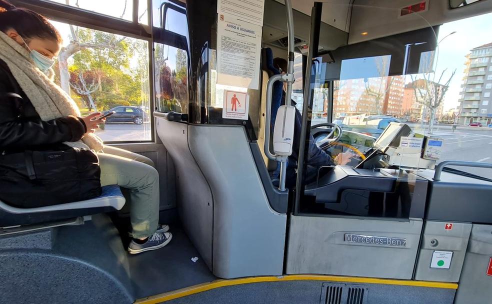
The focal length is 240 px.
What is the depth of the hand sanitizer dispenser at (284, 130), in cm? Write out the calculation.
Opposite edges: (285, 104), (281, 155)
Actual span ≈ 28.6 cm
Apparent span = √((285 − 281)² + (155 − 104)²) = 51 px
Distance from the camera = focal length × actual span / apparent span = 240 × 28.6 / 51 = 134.6 cm
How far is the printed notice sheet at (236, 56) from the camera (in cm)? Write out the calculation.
Opposite edges: (231, 15), (227, 86)
Actual span ≈ 37.3 cm
Apparent span = √((231 − 227)² + (86 − 15)²) = 71 px
Distance from the camera = focal length × actual span / apparent span = 240 × 37.3 / 71 = 126.1 cm
